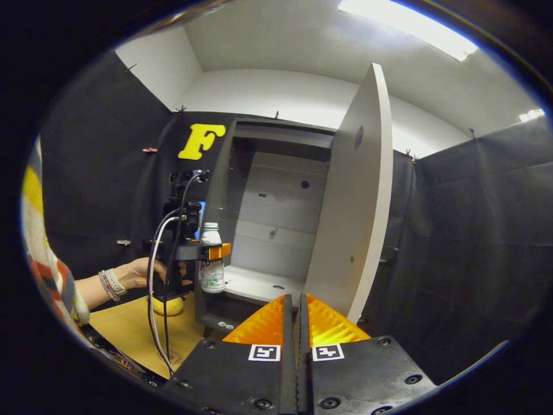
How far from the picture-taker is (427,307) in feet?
2.035

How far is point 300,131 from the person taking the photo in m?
0.662

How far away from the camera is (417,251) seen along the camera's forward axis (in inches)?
35.57

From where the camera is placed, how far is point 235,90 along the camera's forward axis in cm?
148.1

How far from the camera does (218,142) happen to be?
1.227 metres

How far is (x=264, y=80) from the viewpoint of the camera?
1.472m

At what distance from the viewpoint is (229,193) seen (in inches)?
28.79

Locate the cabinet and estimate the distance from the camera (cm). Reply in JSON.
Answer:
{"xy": [276, 213], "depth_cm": 85.0}

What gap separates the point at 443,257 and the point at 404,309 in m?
0.451

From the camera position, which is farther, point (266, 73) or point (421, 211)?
point (266, 73)

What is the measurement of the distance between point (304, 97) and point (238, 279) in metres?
1.647

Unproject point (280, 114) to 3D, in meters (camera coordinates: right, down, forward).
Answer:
(0.013, -0.866, 1.351)

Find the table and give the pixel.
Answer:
(127, 331)

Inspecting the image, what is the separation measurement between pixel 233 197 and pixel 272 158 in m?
0.327

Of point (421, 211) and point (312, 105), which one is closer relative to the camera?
point (421, 211)

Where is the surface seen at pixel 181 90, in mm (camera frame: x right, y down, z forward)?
(-1130, -1512, 1493)

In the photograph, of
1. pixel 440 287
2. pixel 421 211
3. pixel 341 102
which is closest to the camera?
pixel 440 287

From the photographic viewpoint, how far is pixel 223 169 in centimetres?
64.5

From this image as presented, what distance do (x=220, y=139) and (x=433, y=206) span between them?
157.9 cm
